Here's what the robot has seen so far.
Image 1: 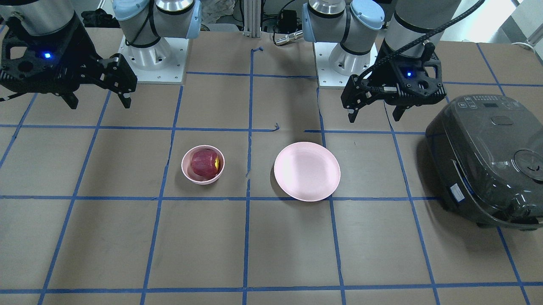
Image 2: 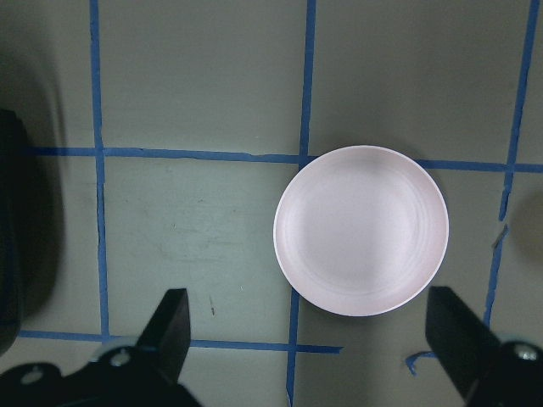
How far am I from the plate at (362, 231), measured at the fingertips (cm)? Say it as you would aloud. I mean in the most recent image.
Thirty-two centimetres
